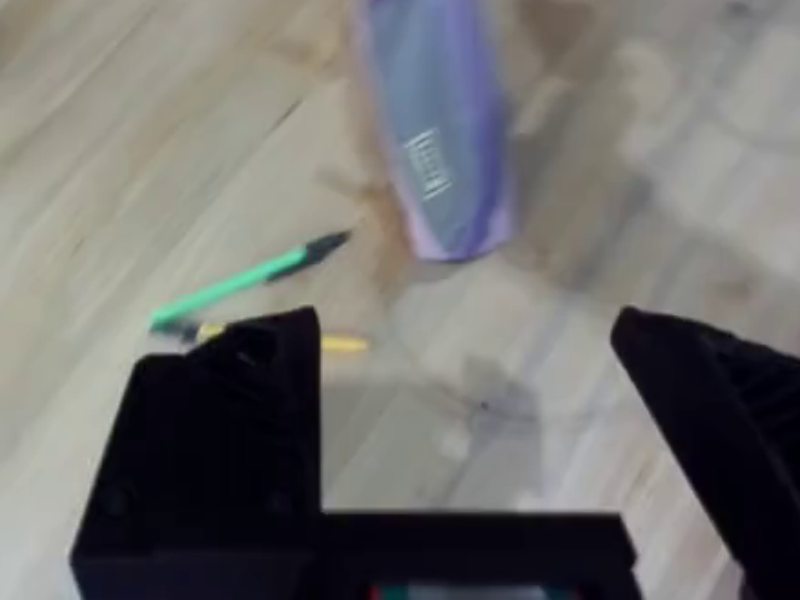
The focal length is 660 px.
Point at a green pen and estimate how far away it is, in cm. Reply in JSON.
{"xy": [294, 261], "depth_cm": 45.5}
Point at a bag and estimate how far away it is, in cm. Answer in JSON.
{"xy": [423, 46], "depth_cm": 41.8}
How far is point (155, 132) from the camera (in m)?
0.487
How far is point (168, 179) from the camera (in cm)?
47.9
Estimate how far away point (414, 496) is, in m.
0.427
